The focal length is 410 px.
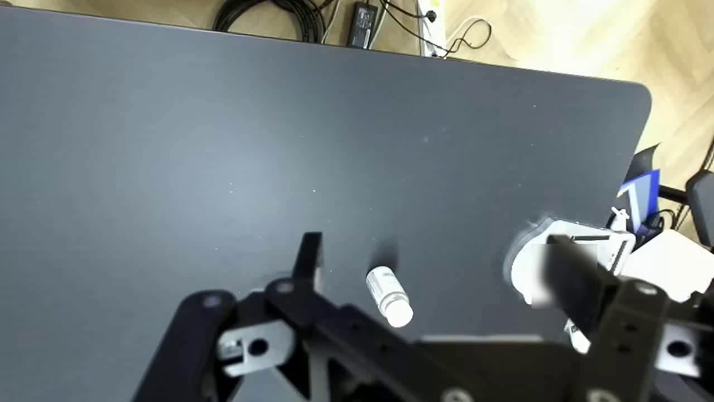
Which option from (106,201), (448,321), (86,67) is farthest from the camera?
(448,321)

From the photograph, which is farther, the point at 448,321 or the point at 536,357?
the point at 448,321

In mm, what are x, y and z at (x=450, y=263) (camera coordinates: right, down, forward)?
(172, 113, 767)

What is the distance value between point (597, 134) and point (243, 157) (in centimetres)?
62.4

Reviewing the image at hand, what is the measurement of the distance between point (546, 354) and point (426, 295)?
71.0cm

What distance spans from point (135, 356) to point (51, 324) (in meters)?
0.130

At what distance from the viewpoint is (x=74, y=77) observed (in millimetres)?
487

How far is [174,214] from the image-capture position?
58.7 cm

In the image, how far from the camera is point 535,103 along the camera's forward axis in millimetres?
683

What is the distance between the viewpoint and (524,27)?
5.283ft

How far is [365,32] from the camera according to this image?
1368 mm

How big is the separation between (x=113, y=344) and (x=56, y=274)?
14.6cm

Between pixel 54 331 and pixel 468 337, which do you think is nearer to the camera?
pixel 54 331

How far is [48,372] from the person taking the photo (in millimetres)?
637

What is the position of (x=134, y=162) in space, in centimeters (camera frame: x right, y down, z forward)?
(-29.9, -5.4, 54.3)

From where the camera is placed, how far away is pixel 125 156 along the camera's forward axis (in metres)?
0.537

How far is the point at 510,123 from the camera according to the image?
68.5 cm

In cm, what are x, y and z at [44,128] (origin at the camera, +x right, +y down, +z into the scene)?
(-38.3, -9.1, 49.9)

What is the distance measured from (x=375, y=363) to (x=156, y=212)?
0.576 metres

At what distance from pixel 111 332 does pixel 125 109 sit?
0.353 metres

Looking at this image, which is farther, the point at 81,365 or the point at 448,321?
the point at 448,321

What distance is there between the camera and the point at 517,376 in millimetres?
85

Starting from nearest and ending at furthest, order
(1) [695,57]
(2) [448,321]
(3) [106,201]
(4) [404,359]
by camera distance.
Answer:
(4) [404,359], (3) [106,201], (2) [448,321], (1) [695,57]
